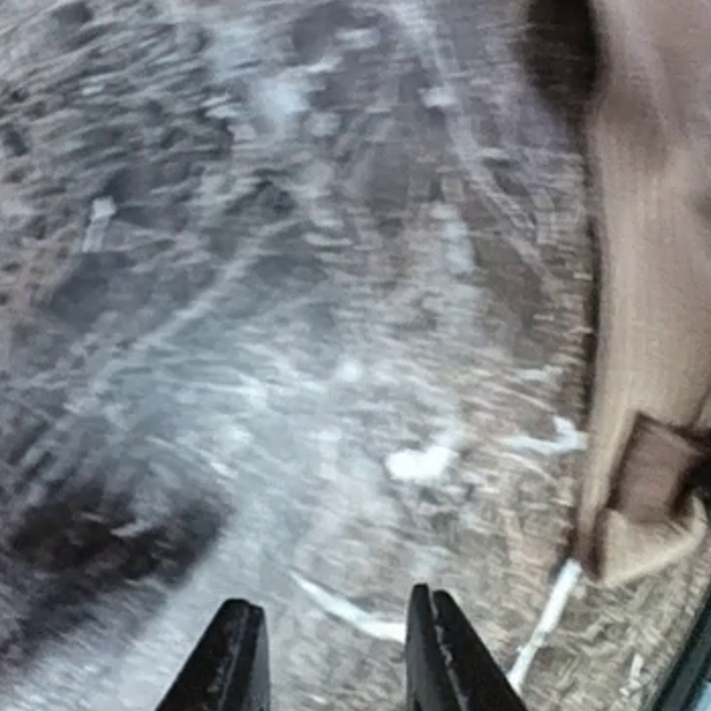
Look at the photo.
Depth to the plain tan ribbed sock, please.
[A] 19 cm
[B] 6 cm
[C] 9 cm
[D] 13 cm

[A] 19 cm

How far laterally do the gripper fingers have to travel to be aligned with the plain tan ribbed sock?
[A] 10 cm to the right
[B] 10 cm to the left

[A] 10 cm to the right

